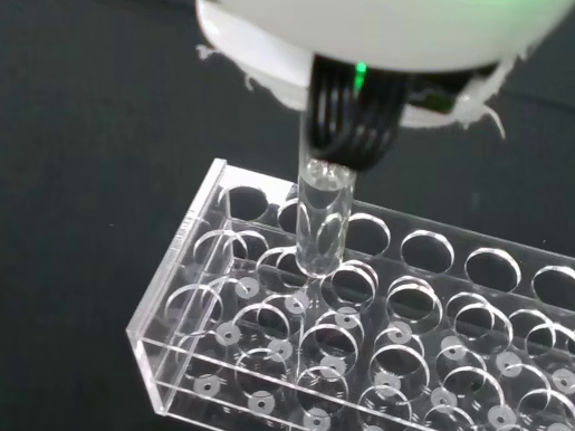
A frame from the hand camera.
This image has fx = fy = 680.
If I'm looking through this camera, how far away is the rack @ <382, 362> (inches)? 11.3
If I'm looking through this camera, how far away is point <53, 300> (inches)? 12.1
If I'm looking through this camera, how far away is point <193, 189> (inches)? 13.7
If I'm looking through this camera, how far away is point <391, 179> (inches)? 14.0
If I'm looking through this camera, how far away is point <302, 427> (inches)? 10.8
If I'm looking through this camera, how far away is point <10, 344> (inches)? 11.6
